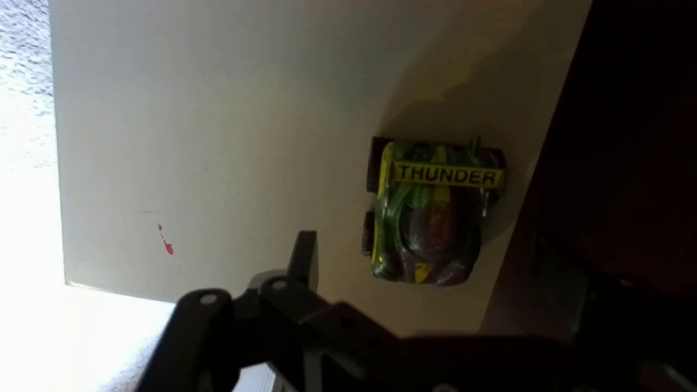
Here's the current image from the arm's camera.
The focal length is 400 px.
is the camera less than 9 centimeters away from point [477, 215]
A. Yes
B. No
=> B
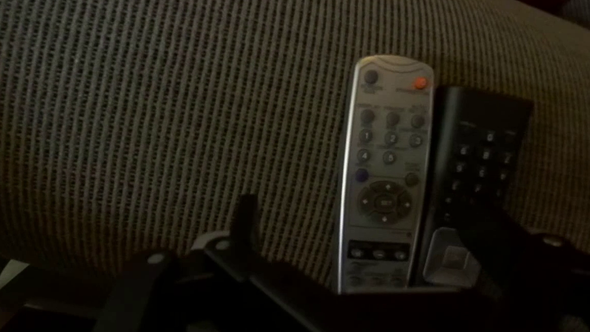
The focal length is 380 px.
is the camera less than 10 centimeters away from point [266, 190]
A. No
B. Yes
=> A
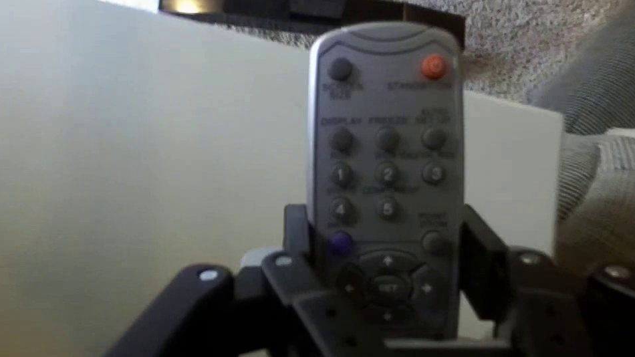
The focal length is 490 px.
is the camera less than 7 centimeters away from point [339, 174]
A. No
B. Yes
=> A
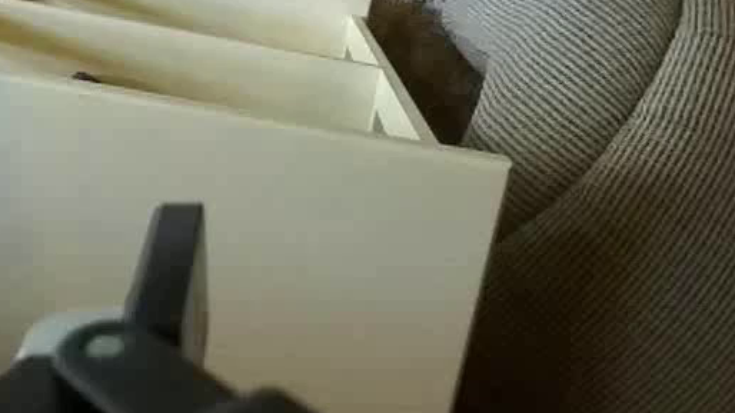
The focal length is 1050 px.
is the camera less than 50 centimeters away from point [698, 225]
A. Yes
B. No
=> B
